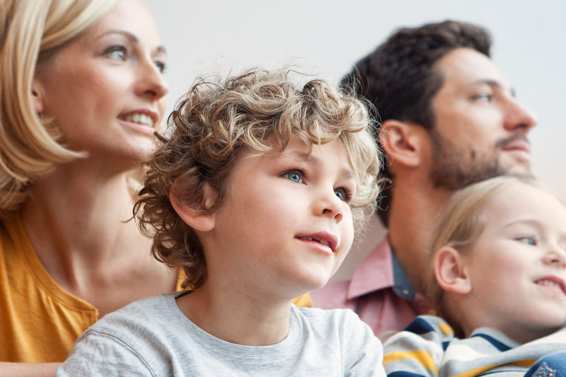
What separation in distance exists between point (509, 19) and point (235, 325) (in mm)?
1288

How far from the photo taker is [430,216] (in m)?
1.68

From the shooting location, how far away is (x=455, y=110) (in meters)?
1.67

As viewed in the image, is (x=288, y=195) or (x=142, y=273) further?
(x=142, y=273)

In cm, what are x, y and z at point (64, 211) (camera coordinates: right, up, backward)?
(-35, -4, -139)

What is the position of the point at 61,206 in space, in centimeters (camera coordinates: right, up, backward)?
(-36, -3, -140)

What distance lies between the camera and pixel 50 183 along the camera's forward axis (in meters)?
1.43

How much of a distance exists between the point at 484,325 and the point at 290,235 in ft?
1.83

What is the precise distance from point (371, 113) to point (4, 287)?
0.82 meters

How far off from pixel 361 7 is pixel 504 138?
49 cm

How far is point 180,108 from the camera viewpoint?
3.69 feet

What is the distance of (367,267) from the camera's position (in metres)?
1.65

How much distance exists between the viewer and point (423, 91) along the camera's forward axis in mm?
1707

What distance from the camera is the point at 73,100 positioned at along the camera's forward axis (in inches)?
55.0

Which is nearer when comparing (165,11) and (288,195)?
(288,195)

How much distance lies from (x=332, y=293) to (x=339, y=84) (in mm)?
461

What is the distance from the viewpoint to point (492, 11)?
1.99 meters

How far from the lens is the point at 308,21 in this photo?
75.2 inches

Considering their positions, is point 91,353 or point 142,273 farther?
point 142,273

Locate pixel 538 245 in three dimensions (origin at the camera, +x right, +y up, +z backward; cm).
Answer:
(41, -9, -137)

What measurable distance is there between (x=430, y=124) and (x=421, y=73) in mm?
107

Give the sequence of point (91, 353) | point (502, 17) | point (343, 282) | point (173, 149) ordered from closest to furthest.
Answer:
1. point (91, 353)
2. point (173, 149)
3. point (343, 282)
4. point (502, 17)

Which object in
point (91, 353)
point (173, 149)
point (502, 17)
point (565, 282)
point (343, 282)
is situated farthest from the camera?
point (502, 17)
